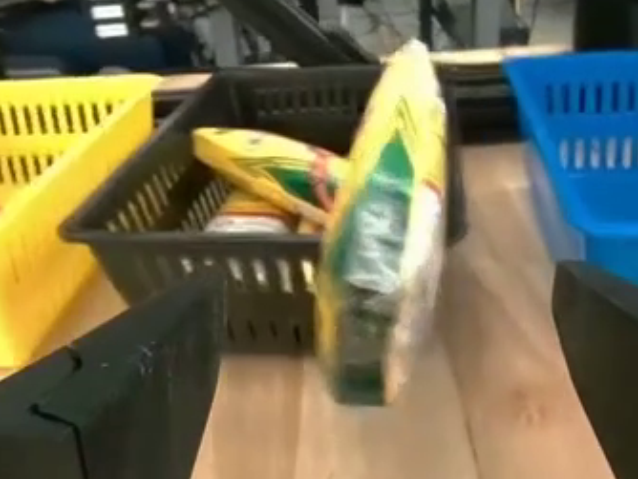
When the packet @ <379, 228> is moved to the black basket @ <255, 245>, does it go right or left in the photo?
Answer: Left
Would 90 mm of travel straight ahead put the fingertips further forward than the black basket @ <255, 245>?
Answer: Yes
